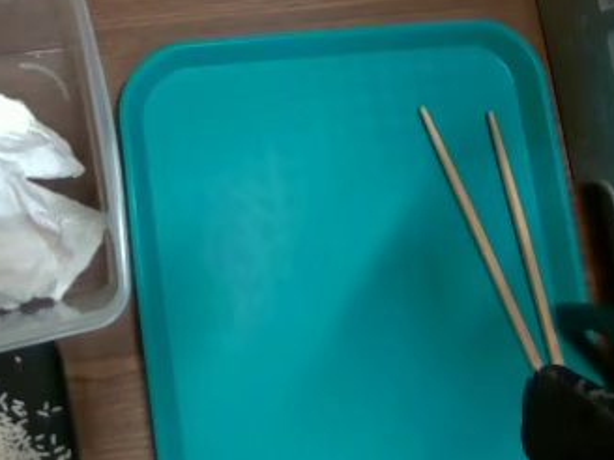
Do I correct left or right to get aligned with the thin wooden chopstick located at 431,128?
1: left
2: right
-> 2
How far is the thin wooden chopstick located at 431,128 beyond where the jaws currently end, along the gripper axis?
1: 3083 mm
2: 700 mm
3: 333 mm
4: 1469 mm
-> 3
